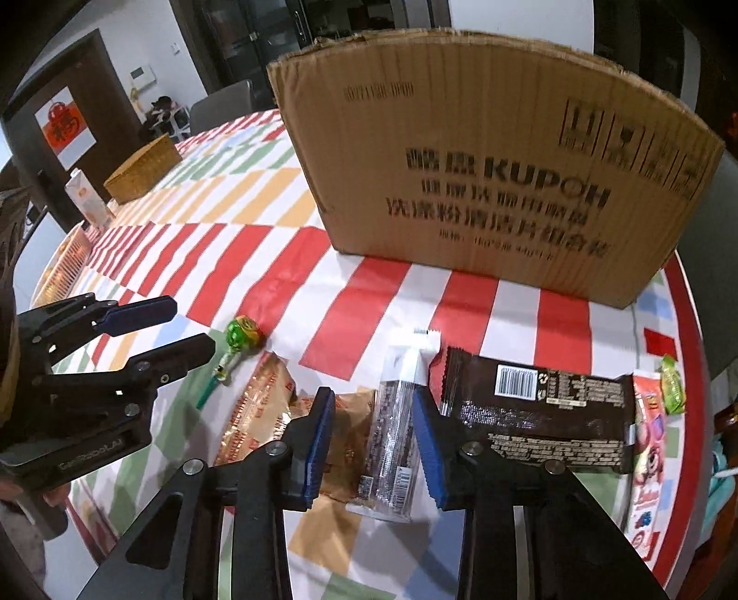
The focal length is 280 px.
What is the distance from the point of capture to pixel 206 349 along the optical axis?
13.7cm

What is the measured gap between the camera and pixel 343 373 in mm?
169

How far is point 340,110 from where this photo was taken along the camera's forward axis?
108 millimetres

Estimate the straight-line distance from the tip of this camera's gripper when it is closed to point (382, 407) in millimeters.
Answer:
13

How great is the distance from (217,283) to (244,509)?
8.96 inches

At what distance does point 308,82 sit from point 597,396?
8.62 inches

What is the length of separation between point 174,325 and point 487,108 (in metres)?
0.282

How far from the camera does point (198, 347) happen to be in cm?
13.2

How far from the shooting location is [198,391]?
0.178 m

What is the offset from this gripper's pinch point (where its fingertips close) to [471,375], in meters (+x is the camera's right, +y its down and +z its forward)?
(0.051, -0.006, 0.012)

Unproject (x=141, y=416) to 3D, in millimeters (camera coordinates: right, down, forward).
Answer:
(-90, 38, 78)

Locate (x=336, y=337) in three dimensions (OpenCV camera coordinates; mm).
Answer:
(-24, 12, 183)

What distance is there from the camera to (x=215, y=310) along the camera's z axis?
21.6 cm

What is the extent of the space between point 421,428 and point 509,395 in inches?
2.47

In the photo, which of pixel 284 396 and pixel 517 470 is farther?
pixel 284 396

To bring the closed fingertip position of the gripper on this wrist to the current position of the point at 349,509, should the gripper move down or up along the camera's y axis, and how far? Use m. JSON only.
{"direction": "down", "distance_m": 0.058}

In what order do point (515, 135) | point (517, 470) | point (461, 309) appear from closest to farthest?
1. point (517, 470)
2. point (515, 135)
3. point (461, 309)

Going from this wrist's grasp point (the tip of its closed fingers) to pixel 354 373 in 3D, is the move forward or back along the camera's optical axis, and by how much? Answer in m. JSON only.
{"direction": "forward", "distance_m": 0.039}

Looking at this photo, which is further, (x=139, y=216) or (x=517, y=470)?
(x=139, y=216)

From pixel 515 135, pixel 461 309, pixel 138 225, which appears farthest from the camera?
pixel 138 225

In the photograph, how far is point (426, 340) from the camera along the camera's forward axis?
0.511ft

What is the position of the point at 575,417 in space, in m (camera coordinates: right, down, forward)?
(0.106, 0.052, 0.115)

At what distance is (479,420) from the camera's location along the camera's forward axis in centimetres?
12.8

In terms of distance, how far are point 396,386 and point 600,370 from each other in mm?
132

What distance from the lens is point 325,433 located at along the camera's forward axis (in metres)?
0.091

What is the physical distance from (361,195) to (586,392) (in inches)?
6.75

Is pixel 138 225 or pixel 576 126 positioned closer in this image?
pixel 576 126
